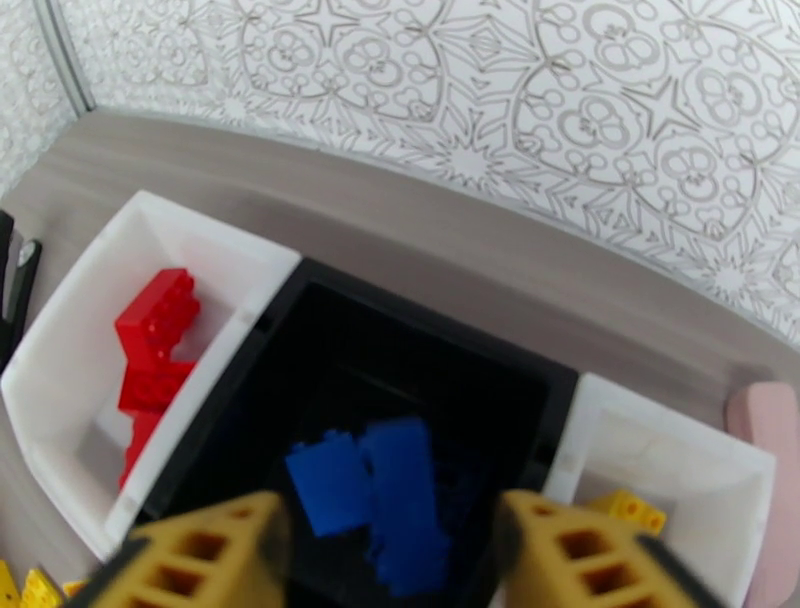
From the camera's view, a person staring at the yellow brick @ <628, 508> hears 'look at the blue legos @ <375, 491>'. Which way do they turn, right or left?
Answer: left
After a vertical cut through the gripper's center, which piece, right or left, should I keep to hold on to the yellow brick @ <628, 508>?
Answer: right
